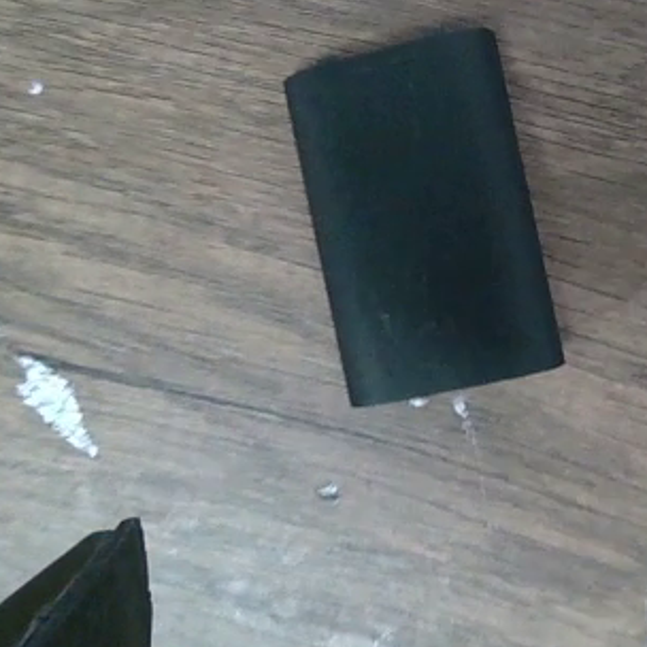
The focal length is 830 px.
estimated width of the black cover at x=416, y=186: 39 mm
viewer distance to the black cover at x=416, y=186: 146 mm
max dimension of the black cover at x=416, y=186: 61 mm
